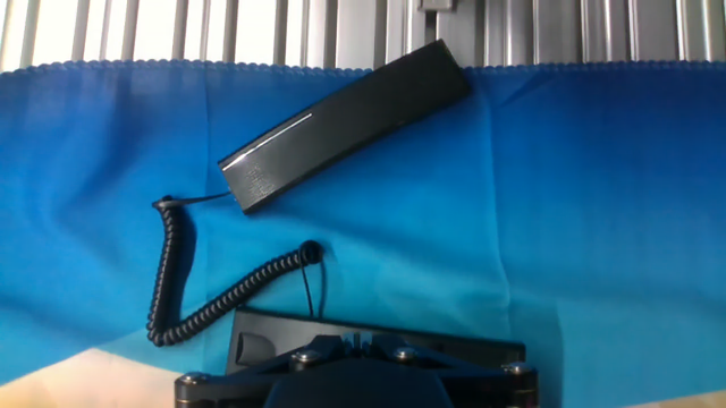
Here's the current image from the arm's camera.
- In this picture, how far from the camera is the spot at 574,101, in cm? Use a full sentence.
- The z-distance from the camera to the spot at 574,101 is 39.6 cm.
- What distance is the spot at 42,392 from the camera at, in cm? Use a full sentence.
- The camera is separated from the spot at 42,392 by 36.4 cm.
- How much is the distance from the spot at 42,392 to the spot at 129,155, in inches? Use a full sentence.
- In the real scene, the spot at 42,392 and the spot at 129,155 are separated by 7.1 in, point to point.
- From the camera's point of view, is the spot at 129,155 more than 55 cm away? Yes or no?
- No.
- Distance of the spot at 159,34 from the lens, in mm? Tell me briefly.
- The depth of the spot at 159,34 is 408 mm.
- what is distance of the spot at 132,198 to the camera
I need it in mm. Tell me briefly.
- The depth of the spot at 132,198 is 383 mm.
